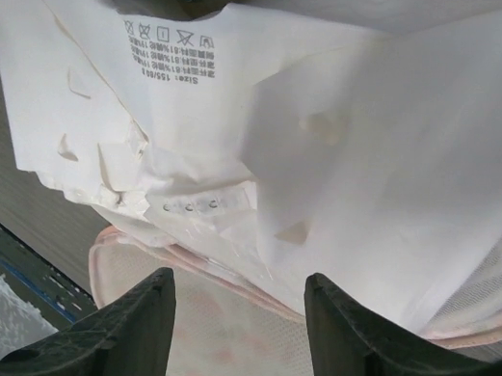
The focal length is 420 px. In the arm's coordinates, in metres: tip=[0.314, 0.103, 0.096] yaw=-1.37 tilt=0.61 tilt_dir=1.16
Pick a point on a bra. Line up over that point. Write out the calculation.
Bra: pixel (215, 321)
Going straight down, the gripper lands at: (297, 217)
Error right in the image ≈ -0.079 m
Error up in the image ≈ -0.135 m
Image right, in the arm's axes = (cos(yaw), sin(yaw)) = (cos(-1.37), sin(-1.37)) = (0.199, -0.980)
Image up, in the arm's axes = (-sin(yaw), cos(yaw)) = (0.980, 0.199)
Move = error right × image right + error up × image up = -0.079 × (0.199, -0.980) + (-0.135) × (0.980, 0.199) = (-0.148, 0.051) m
Goal = tip + move = (0.314, 0.103) + (-0.148, 0.051) = (0.166, 0.154) m
Length of the move = √((-0.148)² + 0.051²) = 0.157 m
Lined up to begin with (within 0.02 m)? 0.157 ≥ 0.02, so no
